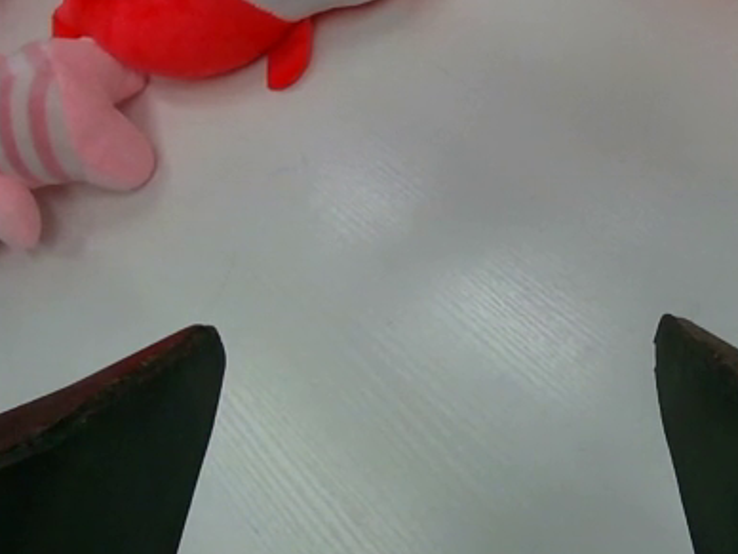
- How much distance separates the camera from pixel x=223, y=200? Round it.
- Pixel x=223, y=200 is at a depth of 0.44 meters.
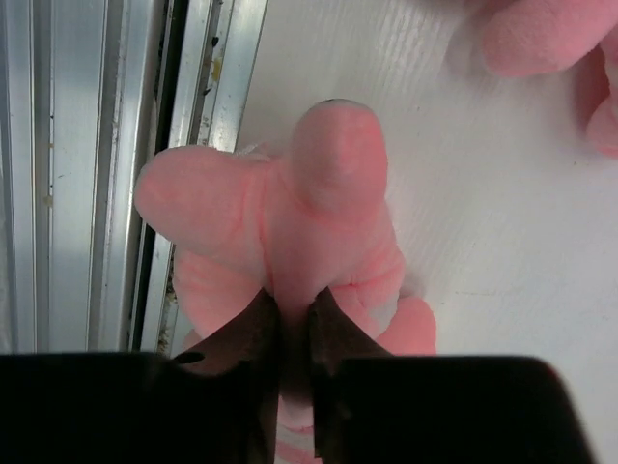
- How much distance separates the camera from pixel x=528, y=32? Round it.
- Pixel x=528, y=32 is at a depth of 0.12 meters.
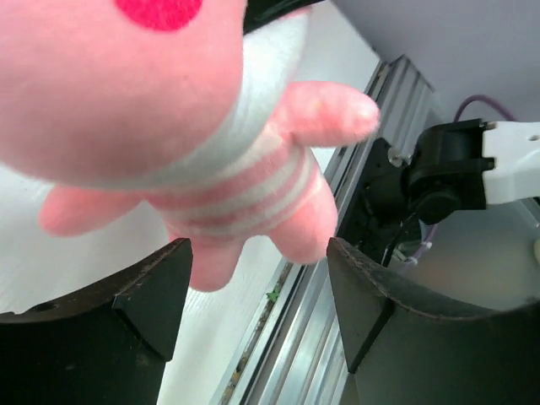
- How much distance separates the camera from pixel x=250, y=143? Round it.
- Pixel x=250, y=143 is at a depth of 0.12 meters.
